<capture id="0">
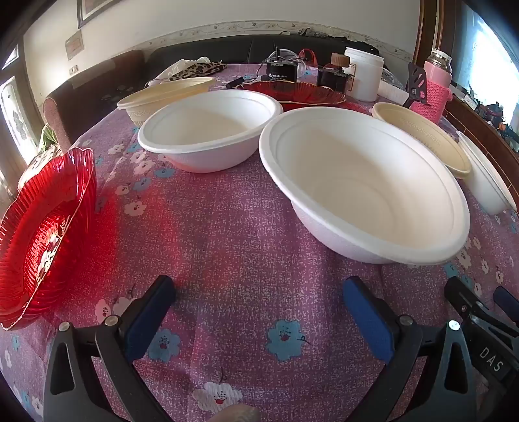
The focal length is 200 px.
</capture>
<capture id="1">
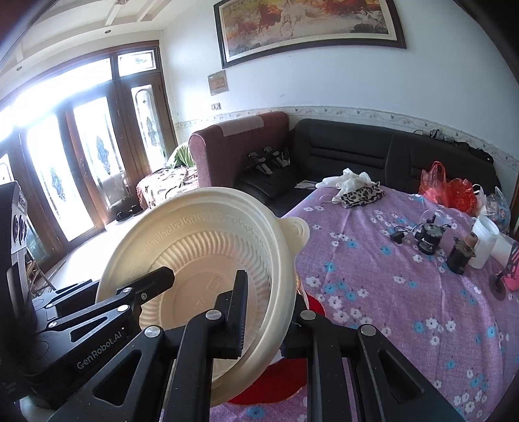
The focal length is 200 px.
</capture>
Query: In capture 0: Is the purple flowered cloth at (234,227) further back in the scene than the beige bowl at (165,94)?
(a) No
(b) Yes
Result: (a)
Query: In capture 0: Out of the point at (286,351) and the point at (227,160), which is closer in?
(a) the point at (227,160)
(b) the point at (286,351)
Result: (b)
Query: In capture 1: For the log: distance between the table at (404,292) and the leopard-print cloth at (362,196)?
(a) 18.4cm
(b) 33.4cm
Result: (b)
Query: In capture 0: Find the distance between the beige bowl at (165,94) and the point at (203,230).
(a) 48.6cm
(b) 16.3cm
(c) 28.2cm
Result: (b)
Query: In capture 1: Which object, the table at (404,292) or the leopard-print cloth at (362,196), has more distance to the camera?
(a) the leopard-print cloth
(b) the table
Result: (a)
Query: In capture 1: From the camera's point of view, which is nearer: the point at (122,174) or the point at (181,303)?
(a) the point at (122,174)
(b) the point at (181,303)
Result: (b)
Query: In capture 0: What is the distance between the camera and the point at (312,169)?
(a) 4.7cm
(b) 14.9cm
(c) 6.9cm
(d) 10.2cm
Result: (b)
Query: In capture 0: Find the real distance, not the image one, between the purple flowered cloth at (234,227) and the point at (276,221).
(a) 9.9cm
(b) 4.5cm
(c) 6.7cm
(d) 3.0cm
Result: (d)
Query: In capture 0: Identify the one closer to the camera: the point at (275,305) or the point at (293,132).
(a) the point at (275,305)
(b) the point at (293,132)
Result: (a)
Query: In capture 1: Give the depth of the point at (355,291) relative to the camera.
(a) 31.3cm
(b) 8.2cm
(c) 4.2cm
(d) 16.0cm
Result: (a)
